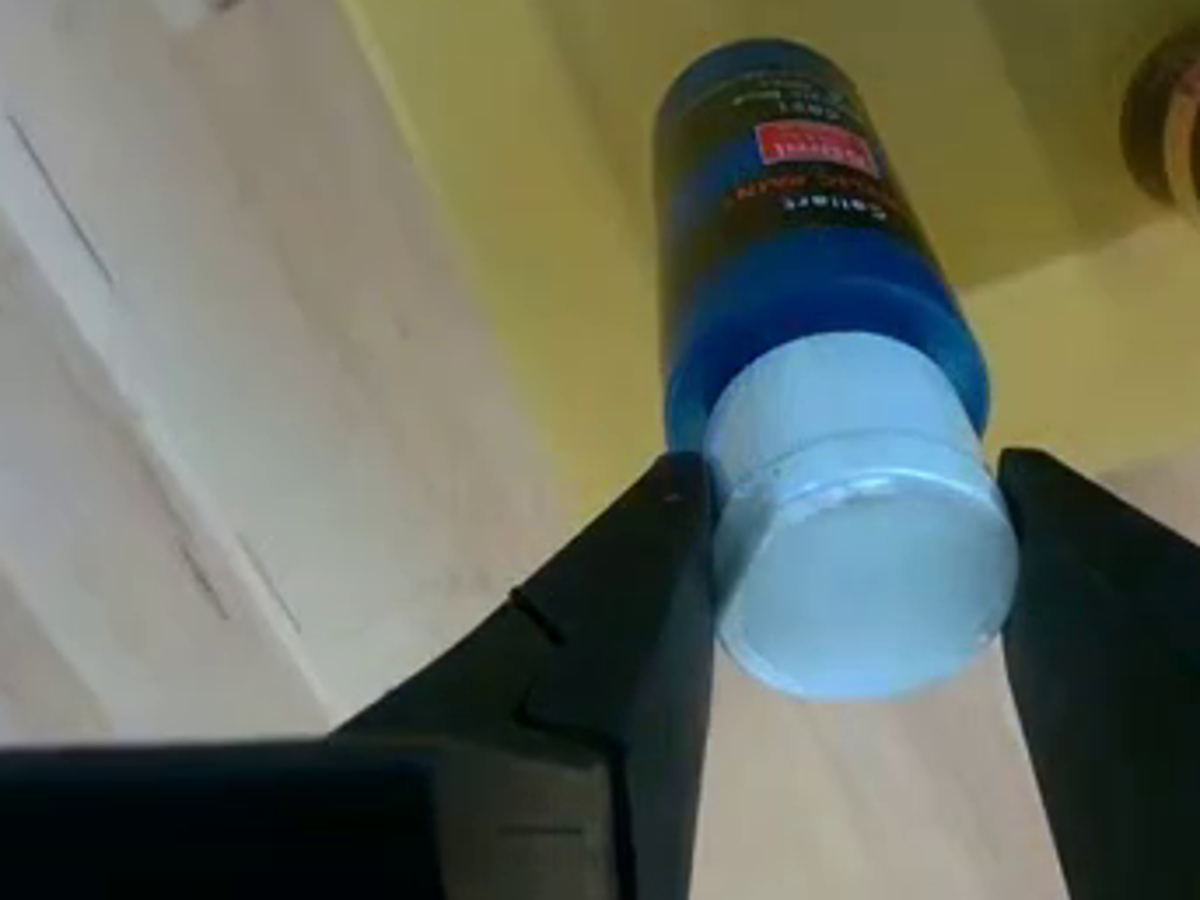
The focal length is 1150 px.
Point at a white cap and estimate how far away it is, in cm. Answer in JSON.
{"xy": [865, 548], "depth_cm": 9.5}
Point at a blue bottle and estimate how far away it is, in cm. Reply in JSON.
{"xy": [827, 365], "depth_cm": 10.7}
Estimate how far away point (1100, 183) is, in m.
0.20
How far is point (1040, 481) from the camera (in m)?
0.10
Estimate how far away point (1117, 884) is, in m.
0.08
